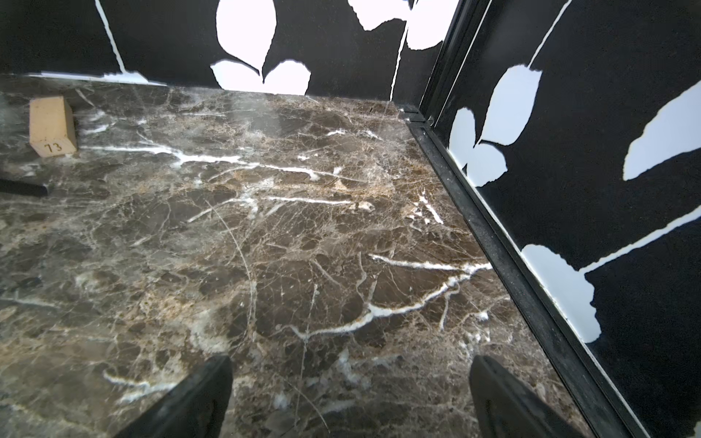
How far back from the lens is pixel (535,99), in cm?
Close to 29.6 centimetres.
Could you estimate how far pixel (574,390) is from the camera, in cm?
Approximately 17.4 centimetres.
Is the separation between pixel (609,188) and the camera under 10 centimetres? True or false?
False.
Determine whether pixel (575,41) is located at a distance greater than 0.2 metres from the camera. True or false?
True.
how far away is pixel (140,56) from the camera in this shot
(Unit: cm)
I'd say 31.5 centimetres.
